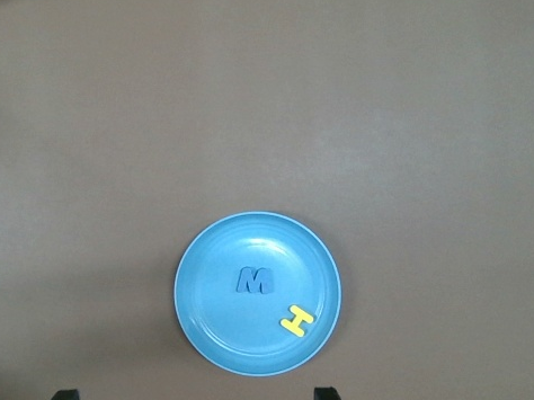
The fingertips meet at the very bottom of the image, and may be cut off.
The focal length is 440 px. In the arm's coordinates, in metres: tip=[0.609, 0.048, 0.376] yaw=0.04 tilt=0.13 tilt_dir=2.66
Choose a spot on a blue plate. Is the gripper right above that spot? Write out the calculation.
Blue plate: pixel (258, 289)
Spot straight below the gripper: (249, 272)
Offset right in the image ~ 0.011 m
Offset up in the image ~ -0.019 m
Image right, in the arm's axes = (cos(yaw), sin(yaw)) = (cos(0.04), sin(0.04)) = (0.999, 0.040)
Image up, in the arm's axes = (-sin(yaw), cos(yaw)) = (-0.040, 0.999)
Move = offset right * image right + offset up * image up = 0.011 * (0.999, 0.040) + (-0.019) * (-0.040, 0.999) = (0.012, -0.019) m
Target = tip + move = (0.609, 0.048) + (0.012, -0.019) = (0.621, 0.029) m
Length of the move = sqrt(0.012**2 + (-0.019)**2) = 0.022 m
Lined up (within 0.02 m)? 0.022 >= 0.02, so no
